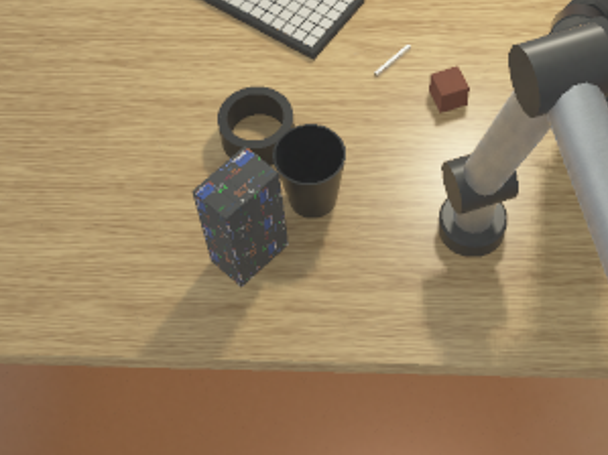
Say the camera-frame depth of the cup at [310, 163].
Roughly 1.43 metres from the viewpoint.
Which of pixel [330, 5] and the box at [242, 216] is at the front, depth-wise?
Pretty sure it's the box at [242, 216].
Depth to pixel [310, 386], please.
1.97 metres or so.
